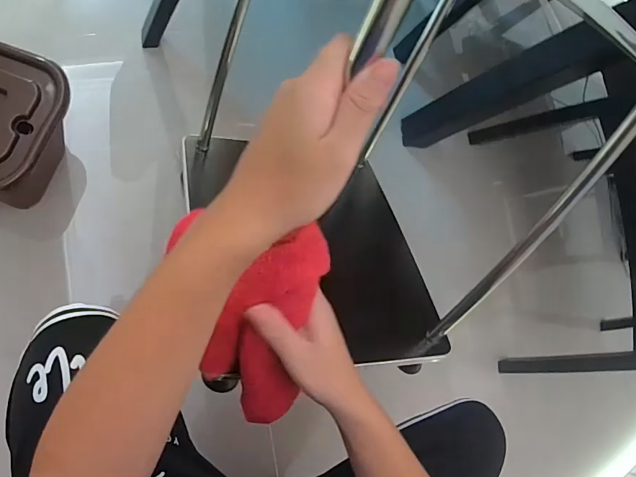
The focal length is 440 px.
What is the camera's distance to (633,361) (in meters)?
0.663

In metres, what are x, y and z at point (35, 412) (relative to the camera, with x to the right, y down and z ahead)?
(-0.220, 0.131, 0.273)

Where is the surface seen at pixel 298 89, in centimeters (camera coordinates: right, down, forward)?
(-1.0, -8.1, 23.0)

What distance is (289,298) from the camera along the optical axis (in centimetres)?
32.2

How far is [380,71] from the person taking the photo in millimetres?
220

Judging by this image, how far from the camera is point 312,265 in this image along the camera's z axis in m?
0.333

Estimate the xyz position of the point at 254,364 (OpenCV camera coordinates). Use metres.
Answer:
(-0.053, 0.105, 0.359)

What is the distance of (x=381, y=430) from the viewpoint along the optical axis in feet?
1.146

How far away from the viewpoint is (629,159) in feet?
2.164

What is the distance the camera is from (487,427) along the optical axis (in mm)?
507

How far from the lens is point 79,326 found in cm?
31.6

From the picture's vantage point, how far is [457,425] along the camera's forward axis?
509 mm
